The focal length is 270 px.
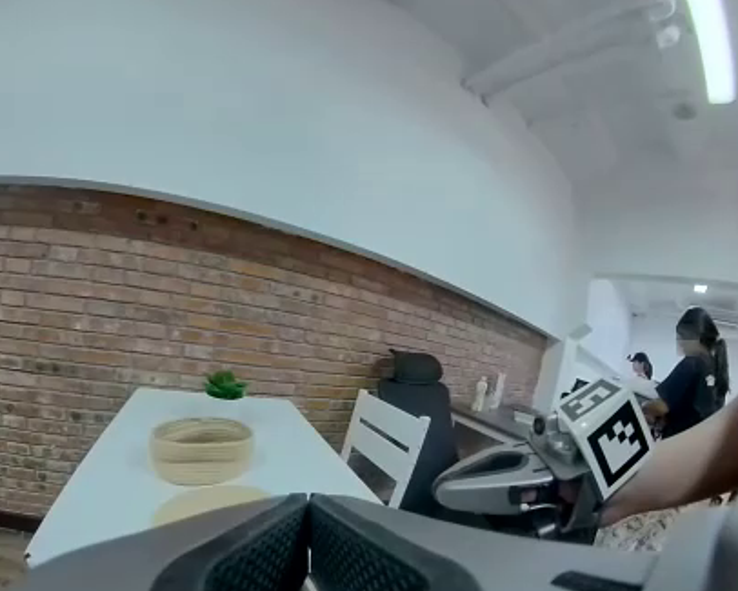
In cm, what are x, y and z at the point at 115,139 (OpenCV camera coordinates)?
(-78.0, -57.8, 64.1)

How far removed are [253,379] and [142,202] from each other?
0.81 m

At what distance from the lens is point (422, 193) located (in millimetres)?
1399

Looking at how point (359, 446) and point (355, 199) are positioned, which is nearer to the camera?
point (359, 446)

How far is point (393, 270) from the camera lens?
1.44 meters

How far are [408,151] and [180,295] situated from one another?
1.22 metres

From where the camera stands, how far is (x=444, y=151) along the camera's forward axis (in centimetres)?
152.1

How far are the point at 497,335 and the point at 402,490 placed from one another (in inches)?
60.44

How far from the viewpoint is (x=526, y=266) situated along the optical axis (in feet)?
6.65

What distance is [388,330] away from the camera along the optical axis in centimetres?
141.6

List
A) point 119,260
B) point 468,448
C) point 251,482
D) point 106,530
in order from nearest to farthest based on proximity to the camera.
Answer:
point 106,530 < point 251,482 < point 119,260 < point 468,448

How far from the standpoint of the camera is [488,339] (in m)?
1.96

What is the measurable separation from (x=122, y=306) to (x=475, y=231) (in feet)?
5.82

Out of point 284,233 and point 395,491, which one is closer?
point 395,491

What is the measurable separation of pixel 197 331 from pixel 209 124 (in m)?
0.77

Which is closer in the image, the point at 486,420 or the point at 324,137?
the point at 324,137

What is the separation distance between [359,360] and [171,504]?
1.06m

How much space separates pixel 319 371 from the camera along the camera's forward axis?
1180mm

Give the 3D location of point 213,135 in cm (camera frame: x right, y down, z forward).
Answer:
(-50.8, -59.5, 83.9)

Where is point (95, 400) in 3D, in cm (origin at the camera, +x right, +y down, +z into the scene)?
(-97.4, 33.9, 63.0)

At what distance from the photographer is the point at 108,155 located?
0.63 meters

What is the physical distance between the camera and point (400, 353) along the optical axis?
50.57 inches

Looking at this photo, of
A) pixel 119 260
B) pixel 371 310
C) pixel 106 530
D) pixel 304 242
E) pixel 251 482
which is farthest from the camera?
pixel 371 310
